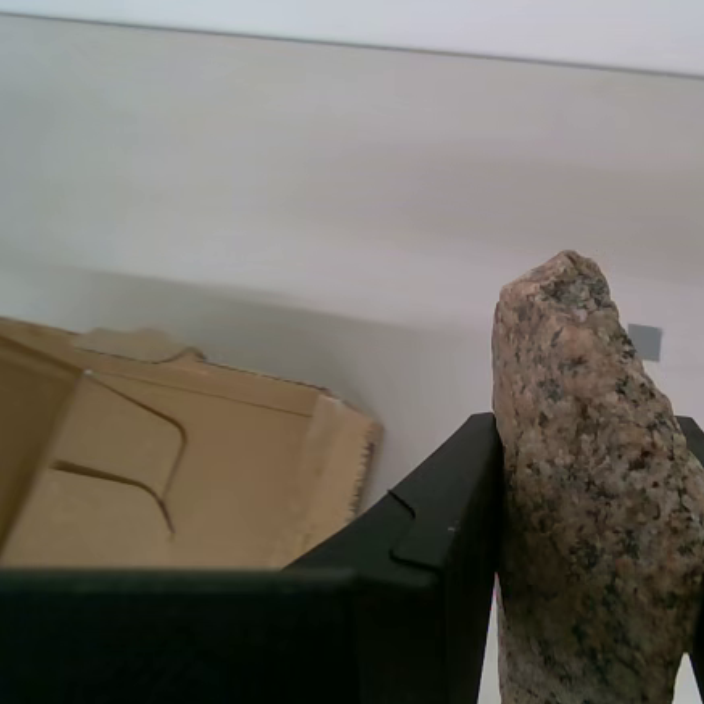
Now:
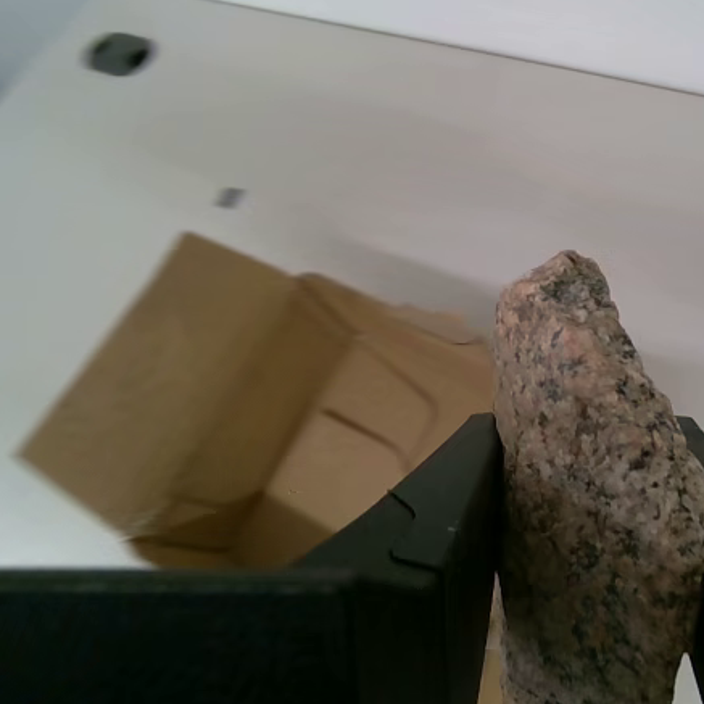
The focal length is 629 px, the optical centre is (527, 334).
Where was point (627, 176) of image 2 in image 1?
[359, 149]
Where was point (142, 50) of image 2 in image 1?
out of view
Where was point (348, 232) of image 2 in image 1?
[56, 257]
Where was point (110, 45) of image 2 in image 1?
out of view
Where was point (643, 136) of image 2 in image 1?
[370, 105]
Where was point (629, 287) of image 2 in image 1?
[375, 265]
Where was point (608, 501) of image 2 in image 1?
moved
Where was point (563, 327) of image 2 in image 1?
moved
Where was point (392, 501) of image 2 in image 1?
on the gripper
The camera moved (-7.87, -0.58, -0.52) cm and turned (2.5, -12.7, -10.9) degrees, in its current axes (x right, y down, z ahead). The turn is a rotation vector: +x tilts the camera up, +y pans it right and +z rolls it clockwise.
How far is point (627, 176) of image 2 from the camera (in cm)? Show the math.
Match in image 1: (359, 149)
Lens distortion: small
With the camera's turn undone = (359, 149) rotated by (-2.5, 12.7, 10.9) degrees = (536, 169)
Parallax in x = 536 − 627 = -91 px
Pixels from centre = 536 − 527 = 9 px
Depth = (focal length × move right − pixels from centre × move ahead) ÷ parallax = (629 × (-7.87) − 9 × (-0.52)) ÷ (-91) = (-4950.23 − (-4.68)) ÷ (-91) = -4945.55 ÷ (-91) = 54.3 cm
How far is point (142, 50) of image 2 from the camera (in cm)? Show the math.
Match in image 1: out of view, so can't triangulate
Estimated depth ≈ 72.2 cm
